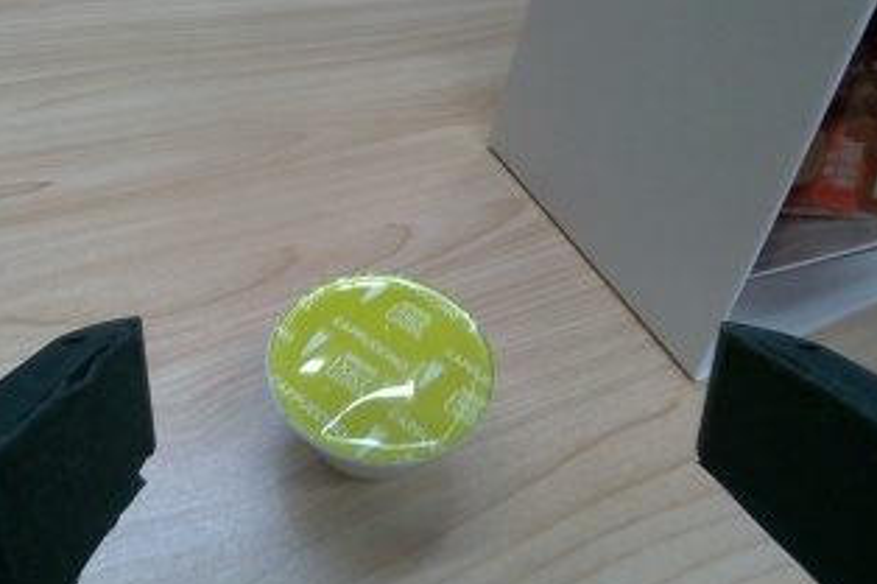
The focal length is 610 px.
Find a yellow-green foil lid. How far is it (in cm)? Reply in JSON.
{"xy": [381, 367], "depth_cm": 13.9}
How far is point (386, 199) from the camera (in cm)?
23.0
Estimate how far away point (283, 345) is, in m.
0.142
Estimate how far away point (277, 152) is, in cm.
24.1
